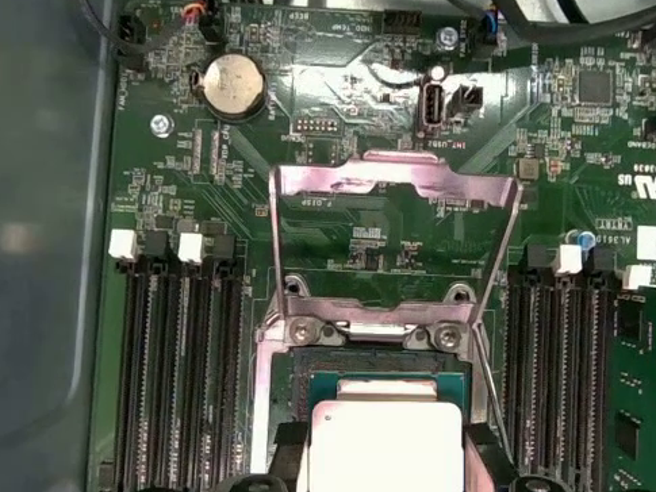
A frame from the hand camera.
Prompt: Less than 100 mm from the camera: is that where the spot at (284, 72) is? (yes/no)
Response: no

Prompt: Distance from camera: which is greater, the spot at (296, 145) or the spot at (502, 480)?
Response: spot at (296, 145)

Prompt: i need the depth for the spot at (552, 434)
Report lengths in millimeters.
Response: 173

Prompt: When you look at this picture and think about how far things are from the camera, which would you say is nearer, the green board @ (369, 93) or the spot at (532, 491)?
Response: spot at (532, 491)

